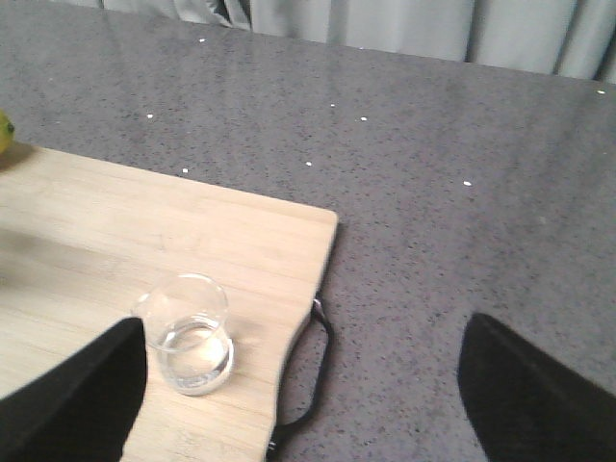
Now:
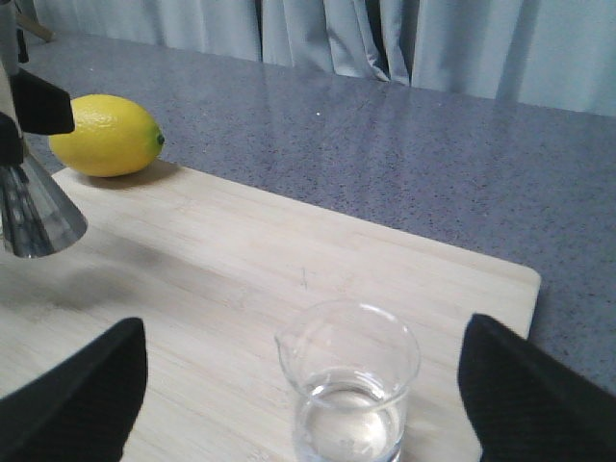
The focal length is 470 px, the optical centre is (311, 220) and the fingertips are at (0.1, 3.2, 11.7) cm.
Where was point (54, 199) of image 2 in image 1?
out of view
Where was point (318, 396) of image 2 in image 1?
[171, 340]
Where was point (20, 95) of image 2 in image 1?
out of view
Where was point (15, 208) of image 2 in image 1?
out of view
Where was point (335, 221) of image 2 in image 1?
[185, 188]
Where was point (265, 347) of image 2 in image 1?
[135, 305]
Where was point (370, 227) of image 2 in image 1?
[214, 190]
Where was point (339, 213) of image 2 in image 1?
[188, 179]
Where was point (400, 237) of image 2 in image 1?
[238, 196]
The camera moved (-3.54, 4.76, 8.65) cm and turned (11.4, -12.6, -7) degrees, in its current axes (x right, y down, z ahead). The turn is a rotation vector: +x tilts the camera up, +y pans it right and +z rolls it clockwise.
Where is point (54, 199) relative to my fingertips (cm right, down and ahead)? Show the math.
Match in image 1: out of view, so can't triangulate
Estimated depth ≈ 23.8 cm
Right of the camera = (x - centre x) * depth / focal length = (54 - 311) * 23.8 / 470 = -13.0 cm
Down from the camera = (y - centre y) * depth / focal length = (199 - 220) * 23.8 / 470 = -1.1 cm
Offset = (right, down, depth) - fingertips = (-13.0, -1.1, 23.8) - (0.1, 3.2, 11.7) = (-13.1, -4.3, 12.1) cm
If I closed now, would that point be between the fingertips? no
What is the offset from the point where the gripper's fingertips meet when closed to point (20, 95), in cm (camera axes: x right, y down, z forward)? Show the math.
Match in image 1: out of view, so can't triangulate
Estimated depth ≈ 21.7 cm
Right of the camera ≈ -13.3 cm
Down from the camera ≈ -5.7 cm
Offset = (right, down, depth) - fingertips = (-13.3, -5.7, 21.7) - (0.1, 3.2, 11.7) = (-13.4, -8.9, 10.0) cm
If I closed now, would that point be between the fingertips? no
